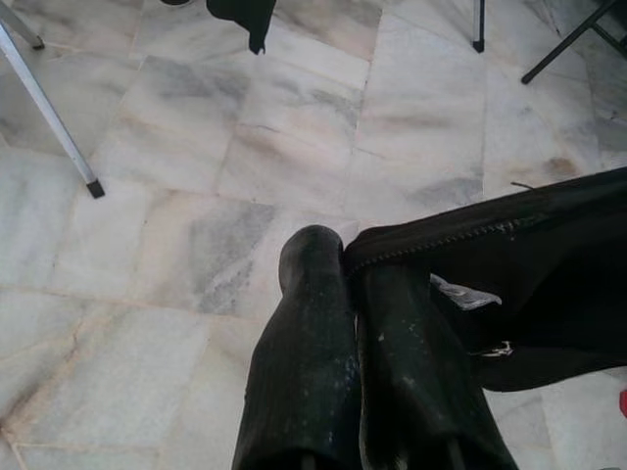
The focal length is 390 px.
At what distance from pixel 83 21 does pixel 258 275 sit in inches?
30.94

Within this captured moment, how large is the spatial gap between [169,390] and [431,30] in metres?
1.123

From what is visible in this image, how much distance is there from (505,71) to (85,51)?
1077 mm

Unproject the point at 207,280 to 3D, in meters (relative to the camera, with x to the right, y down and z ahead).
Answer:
(-0.200, 0.082, 0.732)

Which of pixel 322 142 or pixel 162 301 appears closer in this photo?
pixel 162 301

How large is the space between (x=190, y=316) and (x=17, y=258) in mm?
326

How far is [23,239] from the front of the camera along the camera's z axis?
71.0 centimetres

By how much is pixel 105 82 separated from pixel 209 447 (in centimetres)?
79.3

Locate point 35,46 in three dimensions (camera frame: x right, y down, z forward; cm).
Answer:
(-64.5, -43.9, 90.0)

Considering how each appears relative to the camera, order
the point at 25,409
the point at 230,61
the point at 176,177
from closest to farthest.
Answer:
the point at 25,409
the point at 176,177
the point at 230,61

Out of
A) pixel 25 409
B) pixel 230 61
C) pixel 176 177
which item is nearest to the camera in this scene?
pixel 25 409

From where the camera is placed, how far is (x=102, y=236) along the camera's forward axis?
734 millimetres

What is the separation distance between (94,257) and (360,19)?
920 mm

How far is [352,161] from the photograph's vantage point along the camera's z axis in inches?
35.07

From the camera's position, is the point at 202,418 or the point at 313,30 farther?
the point at 313,30

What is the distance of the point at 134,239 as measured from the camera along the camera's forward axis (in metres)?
0.742

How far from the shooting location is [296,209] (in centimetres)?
82.1

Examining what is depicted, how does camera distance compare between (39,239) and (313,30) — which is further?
(313,30)

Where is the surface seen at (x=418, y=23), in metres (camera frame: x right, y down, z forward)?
(0.299, -0.611, 1.122)

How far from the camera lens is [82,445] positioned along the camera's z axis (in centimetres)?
59.4

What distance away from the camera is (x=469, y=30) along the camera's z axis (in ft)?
3.736

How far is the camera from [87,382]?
2.070 ft

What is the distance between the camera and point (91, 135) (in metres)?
0.820
